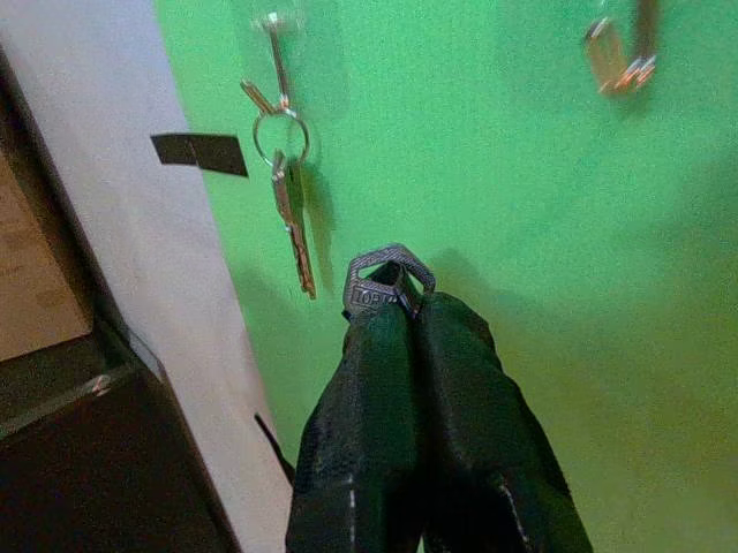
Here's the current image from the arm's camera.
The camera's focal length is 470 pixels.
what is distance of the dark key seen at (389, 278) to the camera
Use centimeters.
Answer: The distance between the lens and the dark key seen at (389, 278) is 11.0 cm.
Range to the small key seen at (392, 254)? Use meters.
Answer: The small key seen at (392, 254) is at a depth of 0.112 m.
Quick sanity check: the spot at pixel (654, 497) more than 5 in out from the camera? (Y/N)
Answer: N
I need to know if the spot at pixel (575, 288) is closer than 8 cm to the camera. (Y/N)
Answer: N
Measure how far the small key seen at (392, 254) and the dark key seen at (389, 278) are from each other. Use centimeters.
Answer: The Euclidean distance from the small key seen at (392, 254) to the dark key seen at (389, 278) measures 0.6 cm.
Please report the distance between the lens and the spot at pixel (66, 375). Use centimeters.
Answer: Seen from the camera, the spot at pixel (66, 375) lies at a depth of 54.8 cm.
